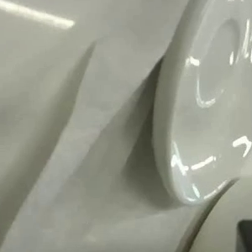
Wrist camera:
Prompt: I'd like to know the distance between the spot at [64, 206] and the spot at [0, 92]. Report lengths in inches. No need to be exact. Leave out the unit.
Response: 2

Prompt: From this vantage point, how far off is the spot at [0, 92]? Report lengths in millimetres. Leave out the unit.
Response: 163

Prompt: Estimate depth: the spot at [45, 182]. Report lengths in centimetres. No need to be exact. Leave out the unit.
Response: 19

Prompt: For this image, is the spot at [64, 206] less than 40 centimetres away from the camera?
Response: yes

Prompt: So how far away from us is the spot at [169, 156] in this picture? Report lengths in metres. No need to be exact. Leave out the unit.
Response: 0.23

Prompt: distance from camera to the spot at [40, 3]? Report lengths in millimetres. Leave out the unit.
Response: 164

